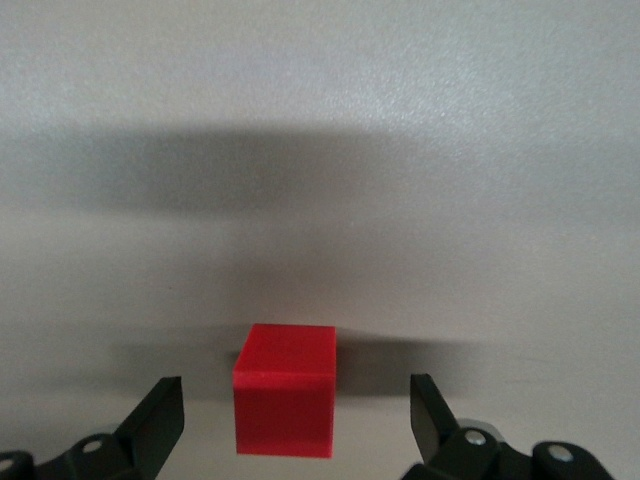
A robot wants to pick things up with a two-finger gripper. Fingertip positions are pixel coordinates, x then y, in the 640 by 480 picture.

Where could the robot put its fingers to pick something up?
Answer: [[222, 370], [361, 374]]

